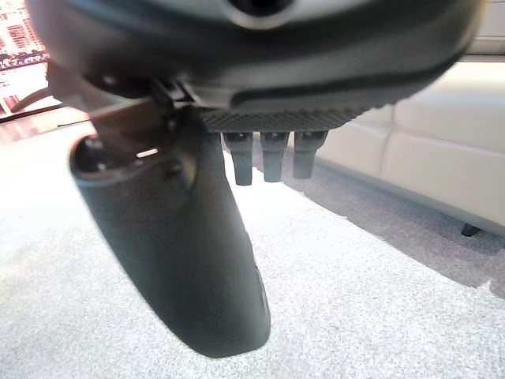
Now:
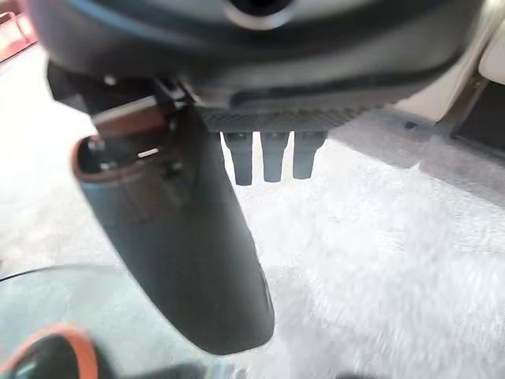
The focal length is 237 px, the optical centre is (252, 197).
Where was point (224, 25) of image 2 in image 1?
on the gripper
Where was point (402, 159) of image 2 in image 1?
[465, 272]
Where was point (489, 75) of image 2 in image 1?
out of view
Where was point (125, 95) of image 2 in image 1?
on the gripper
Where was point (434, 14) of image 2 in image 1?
on the gripper
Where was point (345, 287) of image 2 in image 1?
out of view
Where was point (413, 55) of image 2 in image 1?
on the gripper
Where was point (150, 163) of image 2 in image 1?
on the gripper
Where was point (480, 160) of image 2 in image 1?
out of view
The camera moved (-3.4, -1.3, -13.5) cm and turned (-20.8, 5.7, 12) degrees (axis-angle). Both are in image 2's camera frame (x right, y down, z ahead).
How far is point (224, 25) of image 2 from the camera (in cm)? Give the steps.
Same point in image 1: it moves with the camera, so can't triangulate
Estimated depth ≈ 4.8 cm
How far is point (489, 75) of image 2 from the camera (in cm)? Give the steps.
Same point in image 1: out of view, so can't triangulate
Estimated depth ≈ 45.0 cm
